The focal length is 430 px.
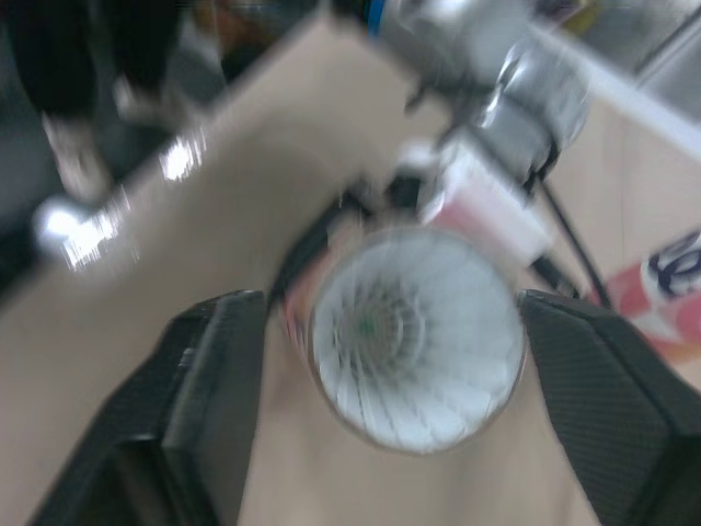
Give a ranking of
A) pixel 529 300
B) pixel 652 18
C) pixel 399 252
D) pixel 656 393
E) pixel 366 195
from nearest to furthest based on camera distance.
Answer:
1. pixel 656 393
2. pixel 529 300
3. pixel 399 252
4. pixel 366 195
5. pixel 652 18

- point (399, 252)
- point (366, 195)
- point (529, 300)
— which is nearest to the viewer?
point (529, 300)

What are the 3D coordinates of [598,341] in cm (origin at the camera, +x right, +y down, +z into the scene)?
(4.1, 1.3, 7.1)

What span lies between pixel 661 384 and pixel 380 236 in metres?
0.086

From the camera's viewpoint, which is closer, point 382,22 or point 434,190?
point 434,190

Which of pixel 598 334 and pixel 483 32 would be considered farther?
pixel 483 32

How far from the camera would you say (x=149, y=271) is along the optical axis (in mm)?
241

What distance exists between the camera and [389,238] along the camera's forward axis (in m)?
0.135

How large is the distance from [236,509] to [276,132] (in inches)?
11.89

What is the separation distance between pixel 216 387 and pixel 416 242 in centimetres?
8.7

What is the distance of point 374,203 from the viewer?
20.9 cm

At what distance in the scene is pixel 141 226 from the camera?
254 mm

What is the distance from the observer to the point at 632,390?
6.2cm

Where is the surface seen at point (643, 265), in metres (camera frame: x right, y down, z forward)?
(0.172, 0.001, 0.252)

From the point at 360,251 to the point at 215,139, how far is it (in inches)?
8.57

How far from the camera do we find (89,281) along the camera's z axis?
22.7cm

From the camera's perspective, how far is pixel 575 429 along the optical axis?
79mm

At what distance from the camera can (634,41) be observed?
3.038ft

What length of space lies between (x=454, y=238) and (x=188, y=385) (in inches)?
3.77

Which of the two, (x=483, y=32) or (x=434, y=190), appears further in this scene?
(x=483, y=32)

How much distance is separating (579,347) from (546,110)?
0.178 m

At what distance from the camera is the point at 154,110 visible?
3.176 ft

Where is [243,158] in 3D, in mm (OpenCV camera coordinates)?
(-79, -76, 308)
